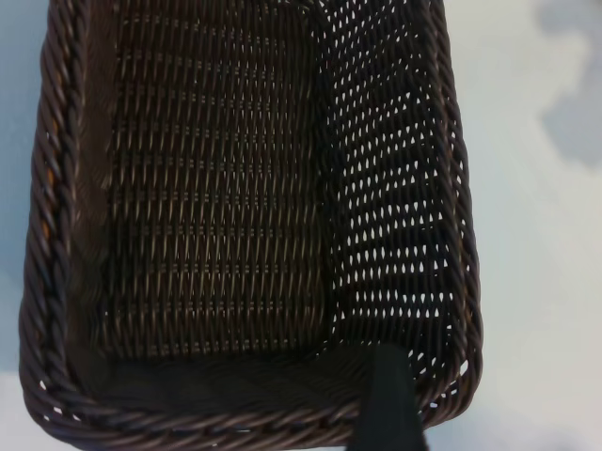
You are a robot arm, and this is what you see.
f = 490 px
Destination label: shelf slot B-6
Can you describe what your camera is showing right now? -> An empty dark brown woven basket sits on a pale surface, with a blurry dark shape at the bottom edge of the view.
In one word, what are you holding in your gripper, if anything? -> Nothing
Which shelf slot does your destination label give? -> The label gives shelf slot B-6.
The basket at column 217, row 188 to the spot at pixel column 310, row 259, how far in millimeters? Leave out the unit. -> 71
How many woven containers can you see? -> Just one
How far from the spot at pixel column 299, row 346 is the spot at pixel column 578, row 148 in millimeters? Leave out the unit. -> 316
